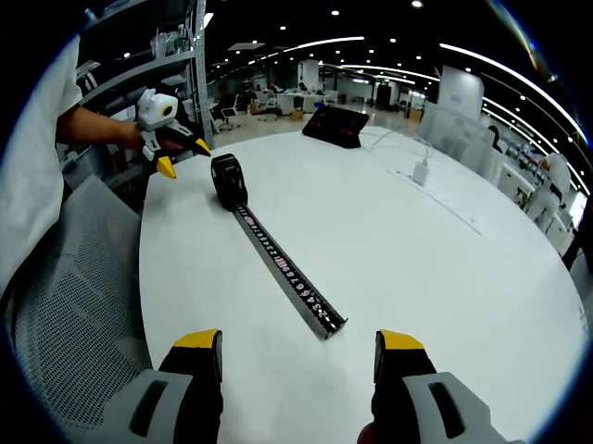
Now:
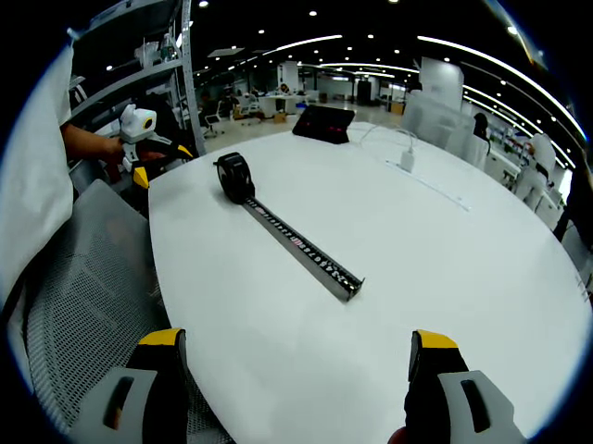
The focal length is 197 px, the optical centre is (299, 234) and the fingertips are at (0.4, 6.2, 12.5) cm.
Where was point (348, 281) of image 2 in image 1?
[330, 318]
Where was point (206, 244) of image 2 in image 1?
[188, 253]
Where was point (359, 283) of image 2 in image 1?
[341, 321]
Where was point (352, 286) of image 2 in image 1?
[333, 324]
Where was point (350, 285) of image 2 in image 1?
[331, 323]
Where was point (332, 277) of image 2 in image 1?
[312, 311]
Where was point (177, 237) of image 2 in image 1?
[163, 242]
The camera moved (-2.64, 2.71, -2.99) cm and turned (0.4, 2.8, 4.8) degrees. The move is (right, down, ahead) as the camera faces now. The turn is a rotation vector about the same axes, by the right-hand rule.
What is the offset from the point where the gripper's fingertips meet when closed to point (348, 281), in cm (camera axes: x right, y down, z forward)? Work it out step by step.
Match in image 1: (330, 318)
Lens distortion: too large to triangulate
Depth by eye: about 20.6 cm
Right of the camera: about 5.4 cm
Down from the camera: about 5.1 cm
Offset = (right, down, depth) - fingertips = (5.4, 5.1, 20.6) - (0.4, 6.2, 12.5) = (5.0, -1.1, 8.1) cm
If I closed now, would that point be between the fingertips? no
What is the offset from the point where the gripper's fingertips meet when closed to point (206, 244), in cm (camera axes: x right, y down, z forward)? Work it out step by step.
Match in image 1: (188, 253)
Lens distortion: too large to triangulate
Depth by eye: about 26.2 cm
Right of the camera: about -13.5 cm
Down from the camera: about 1.4 cm
Offset = (right, down, depth) - fingertips = (-13.5, 1.4, 26.2) - (0.4, 6.2, 12.5) = (-13.9, -4.8, 13.7) cm
If I closed now, would that point be between the fingertips? no
